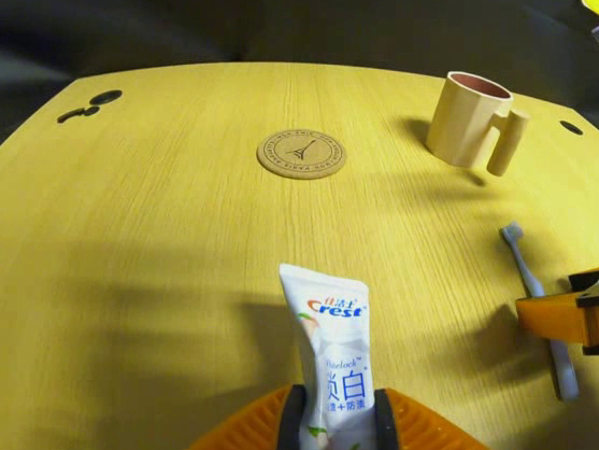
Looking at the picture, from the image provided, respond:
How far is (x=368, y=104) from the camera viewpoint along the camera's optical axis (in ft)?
1.45

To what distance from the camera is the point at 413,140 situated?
1.261ft

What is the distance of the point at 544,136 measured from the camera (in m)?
0.45

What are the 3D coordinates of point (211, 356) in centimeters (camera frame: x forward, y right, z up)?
(19.5, -5.7, -9.1)

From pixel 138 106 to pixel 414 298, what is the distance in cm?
43.6

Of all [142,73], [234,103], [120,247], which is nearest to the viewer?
[120,247]

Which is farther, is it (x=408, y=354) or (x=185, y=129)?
(x=185, y=129)

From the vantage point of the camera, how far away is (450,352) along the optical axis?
20.0cm

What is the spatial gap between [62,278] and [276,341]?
180 millimetres

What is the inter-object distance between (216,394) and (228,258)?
111mm

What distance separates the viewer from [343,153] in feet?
1.15

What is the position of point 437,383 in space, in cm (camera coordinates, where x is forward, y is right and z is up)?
(18.4, 8.5, -11.4)

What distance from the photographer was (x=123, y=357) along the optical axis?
188 millimetres

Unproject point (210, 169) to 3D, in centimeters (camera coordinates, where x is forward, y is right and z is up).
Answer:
(32.3, -8.7, 6.1)

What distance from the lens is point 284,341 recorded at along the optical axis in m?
0.20

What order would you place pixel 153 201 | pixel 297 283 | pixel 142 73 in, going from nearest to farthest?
pixel 297 283 → pixel 153 201 → pixel 142 73

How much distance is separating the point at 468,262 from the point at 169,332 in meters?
0.23

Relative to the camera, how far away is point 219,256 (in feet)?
0.82

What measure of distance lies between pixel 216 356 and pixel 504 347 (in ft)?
0.66

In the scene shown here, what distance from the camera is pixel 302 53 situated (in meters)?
0.52

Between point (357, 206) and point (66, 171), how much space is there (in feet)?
1.04

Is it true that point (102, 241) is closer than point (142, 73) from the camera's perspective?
Yes

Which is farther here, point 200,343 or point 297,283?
point 200,343
